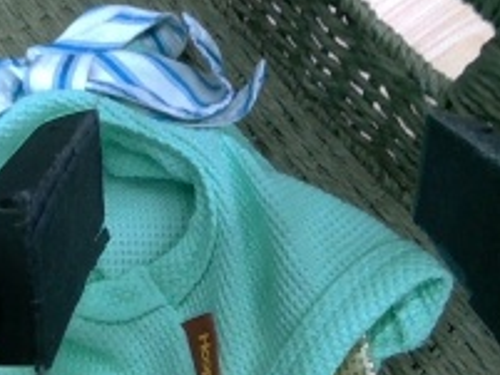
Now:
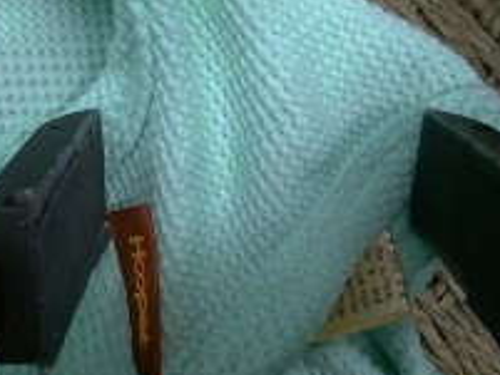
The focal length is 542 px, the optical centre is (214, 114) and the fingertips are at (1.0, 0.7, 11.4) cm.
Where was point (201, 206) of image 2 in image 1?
[245, 313]
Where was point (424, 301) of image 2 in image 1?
out of view
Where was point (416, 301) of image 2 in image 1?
out of view
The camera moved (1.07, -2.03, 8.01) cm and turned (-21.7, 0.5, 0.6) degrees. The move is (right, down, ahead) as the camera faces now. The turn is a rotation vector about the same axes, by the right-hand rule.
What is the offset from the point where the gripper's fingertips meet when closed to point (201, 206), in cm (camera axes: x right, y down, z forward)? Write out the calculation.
Match in image 1: (245, 313)
Lens distortion: small
Corrected for the turn = (245, 313) rotated by (21.7, -0.5, -0.6) degrees = (239, 99)
Parallax in y = 99 - 206 = -107 px
Pixels from centre = 99 - 114 = -15 px
Depth = (focal length * move down - pixels from centre * move ahead) / parallax = (542 * (-2.03) - (-15) * 8.01) / (-107) = (-1100.26 - (-120.15)) / (-107) = -980.11 / (-107) = 9.2 cm
Right of the camera = (x - centre x) * depth / focal length = (201 - 214) * 9.2 / 542 = -0.2 cm
Down from the camera = (y - centre y) * depth / focal length = (206 - 114) * 9.2 / 542 = 1.6 cm
From the fingertips = (right, down, depth) - fingertips = (-0.2, 1.6, 9.2) - (1.0, 0.7, 11.4) = (-1.2, 0.9, -2.2) cm
Between the fingers? yes
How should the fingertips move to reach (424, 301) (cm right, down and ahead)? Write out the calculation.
Match in image 1: out of view, so can't triangulate
Depth ≈ 12.0 cm
Right of the camera = (x - centre x) * depth / focal length = (424 - 214) * 12.0 / 542 = 4.6 cm
Down from the camera = (y - centre y) * depth / focal length = (301 - 114) * 12.0 / 542 = 4.1 cm
From the fingertips = (right, down, depth) - fingertips = (4.6, 4.1, 12.0) - (1.0, 0.7, 11.4) = (3.6, 3.4, 0.6) cm
Between the fingers? no
